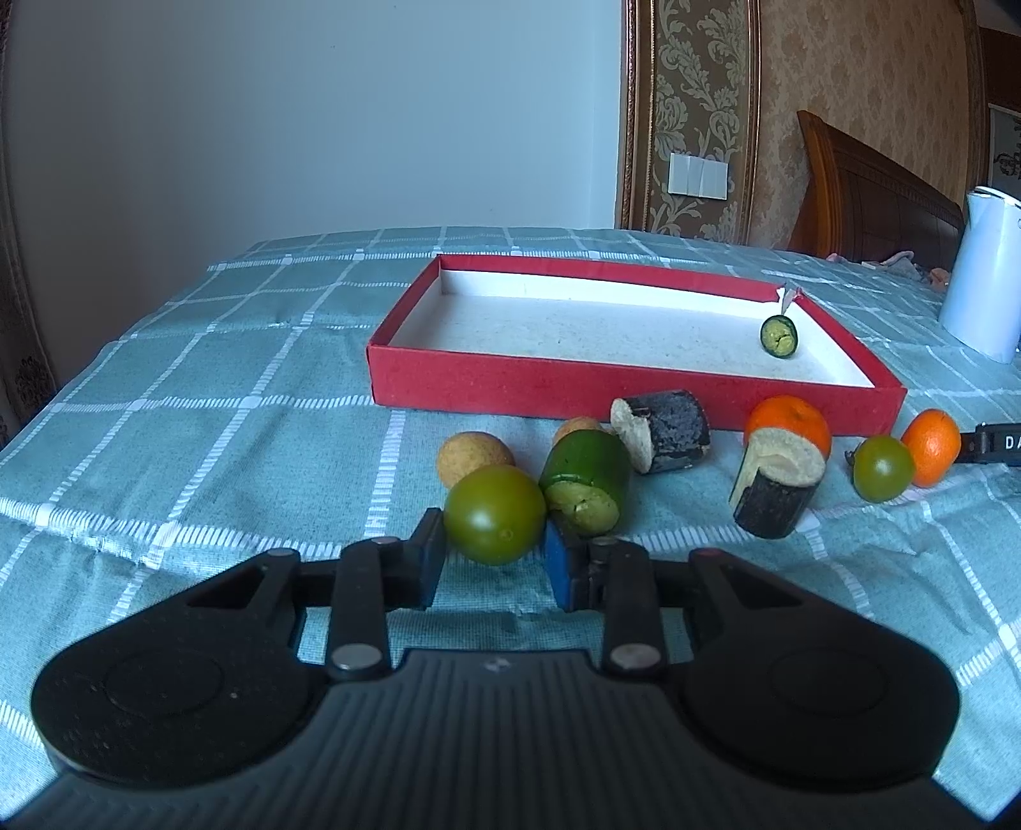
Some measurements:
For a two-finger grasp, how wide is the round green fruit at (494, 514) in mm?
30 mm
